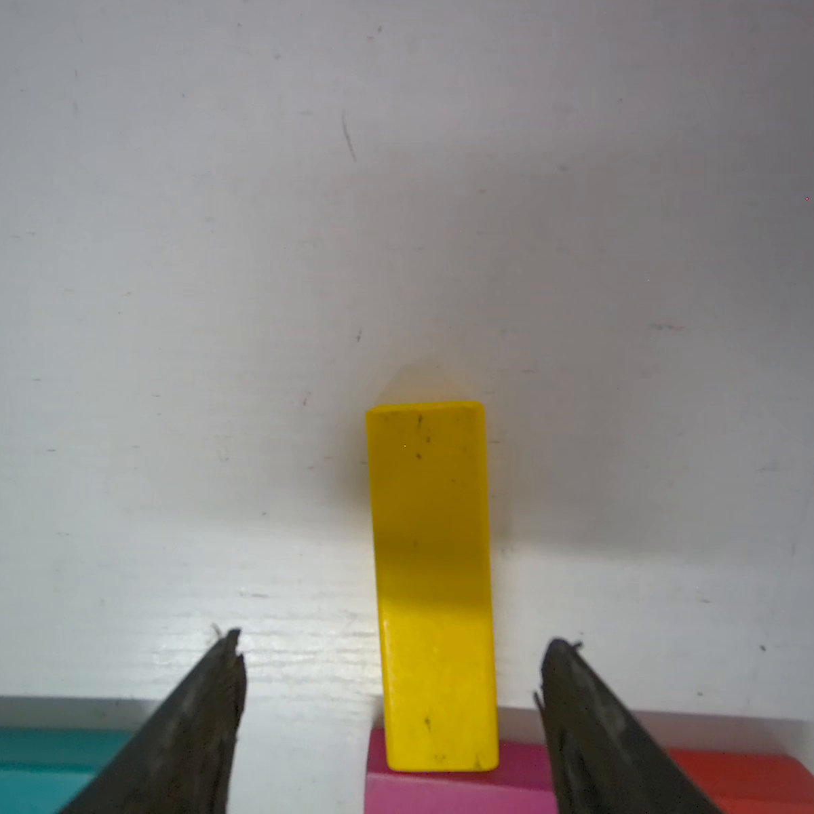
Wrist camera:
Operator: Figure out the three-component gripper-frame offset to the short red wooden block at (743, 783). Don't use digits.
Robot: right by nine centimetres, down by five centimetres and forward by one centimetre
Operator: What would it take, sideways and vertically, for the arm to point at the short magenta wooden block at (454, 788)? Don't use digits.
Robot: right by two centimetres and down by five centimetres
